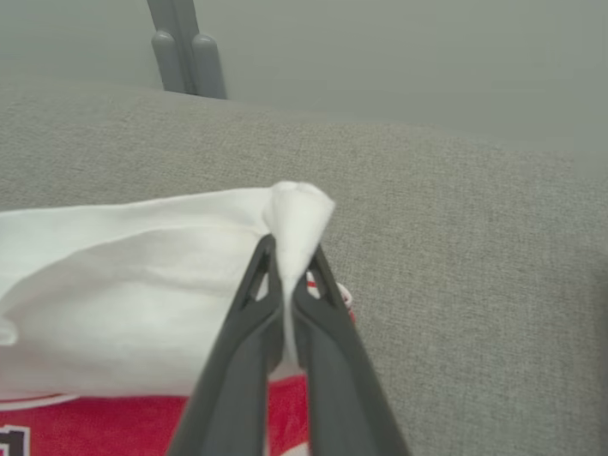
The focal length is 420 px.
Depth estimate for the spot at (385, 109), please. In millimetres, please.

649 millimetres

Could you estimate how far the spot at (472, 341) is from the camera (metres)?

0.213 metres

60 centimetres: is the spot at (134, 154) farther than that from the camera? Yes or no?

no

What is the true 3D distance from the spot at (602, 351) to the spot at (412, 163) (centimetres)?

14.8 centimetres

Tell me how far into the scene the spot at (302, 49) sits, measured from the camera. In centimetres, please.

60.2 centimetres

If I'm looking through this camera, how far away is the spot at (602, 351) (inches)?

8.4 inches

